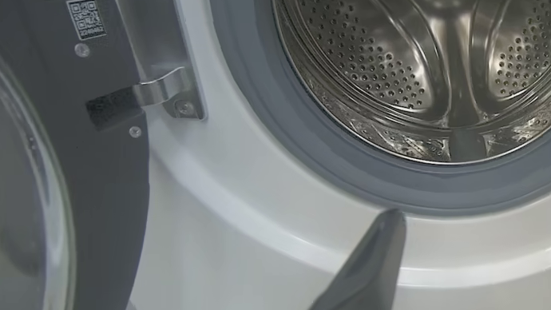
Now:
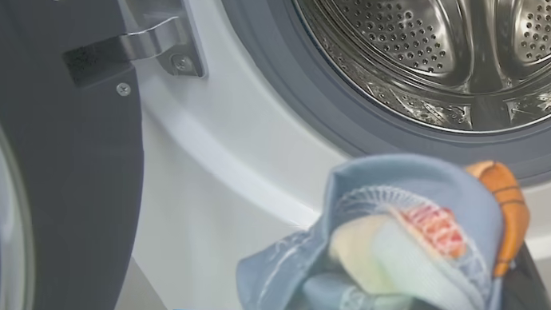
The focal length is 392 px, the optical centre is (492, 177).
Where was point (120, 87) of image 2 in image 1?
[132, 130]
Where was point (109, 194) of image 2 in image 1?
[117, 226]
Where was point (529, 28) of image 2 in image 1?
[501, 67]
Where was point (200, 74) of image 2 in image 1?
[200, 117]
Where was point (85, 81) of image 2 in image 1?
[104, 125]
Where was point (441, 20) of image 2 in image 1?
[419, 60]
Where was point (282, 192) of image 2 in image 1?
[272, 222]
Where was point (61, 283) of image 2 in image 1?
[72, 307]
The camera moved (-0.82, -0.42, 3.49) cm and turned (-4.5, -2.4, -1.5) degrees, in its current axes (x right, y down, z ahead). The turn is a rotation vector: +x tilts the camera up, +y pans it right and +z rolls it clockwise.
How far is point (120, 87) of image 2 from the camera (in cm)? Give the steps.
Same point in image 1: (132, 130)
Lens distortion: too large to triangulate
Depth ≈ 21.4 cm
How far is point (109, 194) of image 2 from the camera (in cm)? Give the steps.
Same point in image 1: (117, 226)
Lens distortion: too large to triangulate
Depth ≈ 21.7 cm
